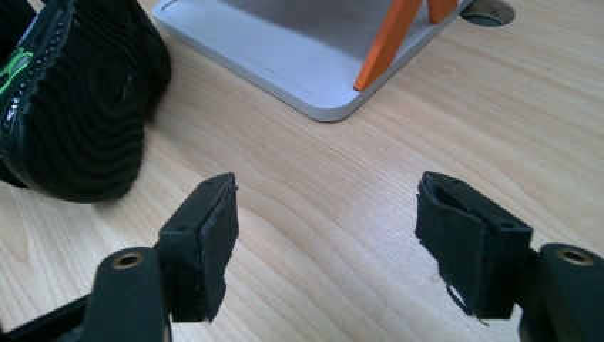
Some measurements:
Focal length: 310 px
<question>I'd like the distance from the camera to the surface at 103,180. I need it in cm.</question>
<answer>18 cm, roughly.</answer>
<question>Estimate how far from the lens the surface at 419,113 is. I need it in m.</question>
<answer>That's 0.22 m.</answer>
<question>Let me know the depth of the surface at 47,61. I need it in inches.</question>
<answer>Around 6 in.</answer>
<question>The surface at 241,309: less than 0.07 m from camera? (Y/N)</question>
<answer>N</answer>
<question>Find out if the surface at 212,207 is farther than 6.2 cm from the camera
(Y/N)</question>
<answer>Y</answer>
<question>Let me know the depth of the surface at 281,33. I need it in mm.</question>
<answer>Roughly 269 mm.</answer>
